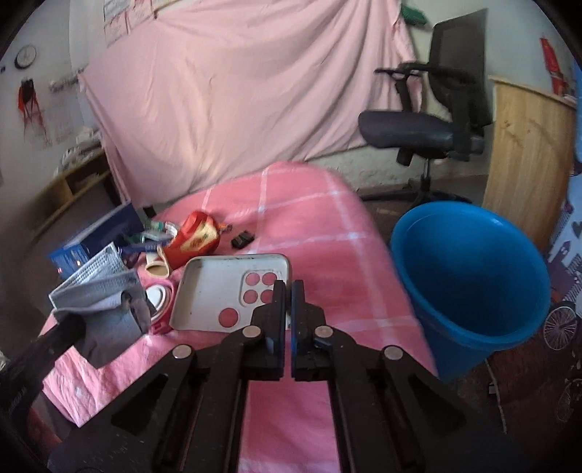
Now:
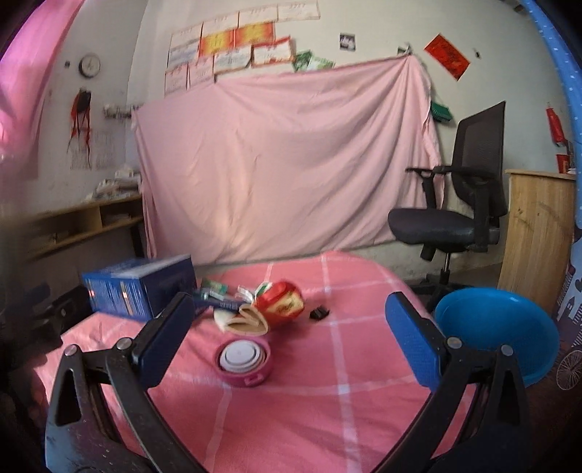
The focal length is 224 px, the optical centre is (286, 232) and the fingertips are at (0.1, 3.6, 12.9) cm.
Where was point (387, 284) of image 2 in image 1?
[330, 197]
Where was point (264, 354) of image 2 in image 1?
[168, 298]
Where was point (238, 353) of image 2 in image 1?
[151, 299]
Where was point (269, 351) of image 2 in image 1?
[173, 294]
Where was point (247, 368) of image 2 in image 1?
[154, 315]
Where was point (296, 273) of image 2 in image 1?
[233, 194]
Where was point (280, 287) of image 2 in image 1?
[193, 218]
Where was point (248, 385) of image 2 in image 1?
[157, 333]
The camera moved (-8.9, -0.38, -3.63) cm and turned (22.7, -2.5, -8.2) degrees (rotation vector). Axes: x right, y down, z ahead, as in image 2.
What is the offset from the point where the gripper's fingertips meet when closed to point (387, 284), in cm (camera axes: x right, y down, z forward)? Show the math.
Match in image 1: (330, 197)
Lens distortion: too large to triangulate
Depth ≈ 31.4 cm
Right of the camera ≈ 15.6 cm
Down from the camera ≈ 8.0 cm
Offset = (right, down, depth) - fingertips = (15.6, 8.0, 31.4) - (0.1, 3.6, 12.9) = (15.5, 4.4, 18.5) cm
Between the fingers? no
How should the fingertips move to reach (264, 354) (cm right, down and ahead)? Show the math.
Match in image 1: (168, 298)
Lens distortion: too large to triangulate
Depth ≈ 18.1 cm
Right of the camera ≈ -2.1 cm
Down from the camera ≈ 11.1 cm
Offset = (right, down, depth) - fingertips = (-2.1, 11.1, 18.1) - (0.1, 3.6, 12.9) = (-2.2, 7.5, 5.2) cm
Between the fingers? no
